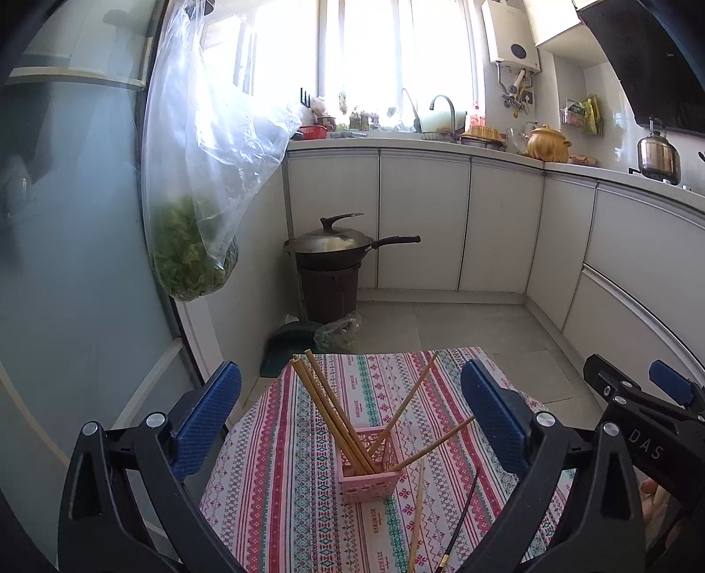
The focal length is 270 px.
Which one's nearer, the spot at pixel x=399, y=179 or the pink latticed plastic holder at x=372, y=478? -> the pink latticed plastic holder at x=372, y=478
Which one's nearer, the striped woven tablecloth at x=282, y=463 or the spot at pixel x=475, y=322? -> the striped woven tablecloth at x=282, y=463
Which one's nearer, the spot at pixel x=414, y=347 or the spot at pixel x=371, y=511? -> the spot at pixel x=371, y=511
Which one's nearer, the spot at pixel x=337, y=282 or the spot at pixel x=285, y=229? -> the spot at pixel x=337, y=282
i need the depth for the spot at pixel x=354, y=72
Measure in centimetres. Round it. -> 140 cm
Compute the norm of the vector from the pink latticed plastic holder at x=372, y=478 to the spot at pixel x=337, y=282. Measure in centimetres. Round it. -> 80 cm
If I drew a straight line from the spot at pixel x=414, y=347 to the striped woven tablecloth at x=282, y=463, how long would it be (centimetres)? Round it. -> 78 cm
